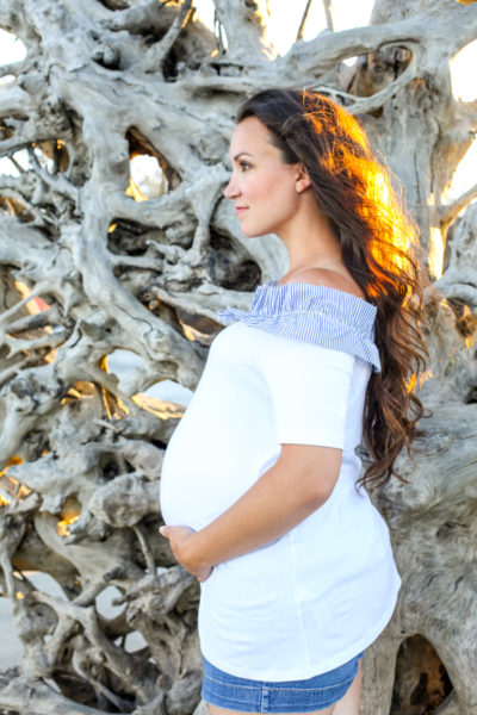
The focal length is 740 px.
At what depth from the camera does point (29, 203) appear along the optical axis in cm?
339

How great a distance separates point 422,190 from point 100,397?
1.56 meters

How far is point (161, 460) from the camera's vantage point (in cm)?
270

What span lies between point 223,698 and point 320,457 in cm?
47

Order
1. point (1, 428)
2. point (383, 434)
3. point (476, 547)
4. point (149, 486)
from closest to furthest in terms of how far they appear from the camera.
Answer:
point (383, 434) → point (476, 547) → point (149, 486) → point (1, 428)

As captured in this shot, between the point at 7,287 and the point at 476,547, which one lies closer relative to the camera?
the point at 476,547

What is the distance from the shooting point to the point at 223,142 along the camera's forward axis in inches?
123

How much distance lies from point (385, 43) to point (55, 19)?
4.99 feet

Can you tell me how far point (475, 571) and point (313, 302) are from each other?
1480 mm

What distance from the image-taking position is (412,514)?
80.9 inches

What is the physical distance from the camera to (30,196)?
11.2 feet

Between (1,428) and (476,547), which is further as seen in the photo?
(1,428)

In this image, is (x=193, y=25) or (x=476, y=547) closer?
(x=476, y=547)

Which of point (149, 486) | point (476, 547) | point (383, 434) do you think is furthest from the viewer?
point (149, 486)

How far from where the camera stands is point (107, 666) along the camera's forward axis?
2828 millimetres

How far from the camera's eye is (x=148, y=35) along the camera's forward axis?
349cm

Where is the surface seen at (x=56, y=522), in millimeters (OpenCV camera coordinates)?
(-748, 680, 3037)

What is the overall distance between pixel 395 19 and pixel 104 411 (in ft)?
6.70

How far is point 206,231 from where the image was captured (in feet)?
9.58

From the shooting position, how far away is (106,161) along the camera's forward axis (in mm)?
3113

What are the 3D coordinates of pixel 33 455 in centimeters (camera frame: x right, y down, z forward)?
(-87, 42, 312)

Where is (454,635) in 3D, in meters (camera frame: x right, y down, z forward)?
(0.65, 0.83, 2.20)

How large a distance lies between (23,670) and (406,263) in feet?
7.91
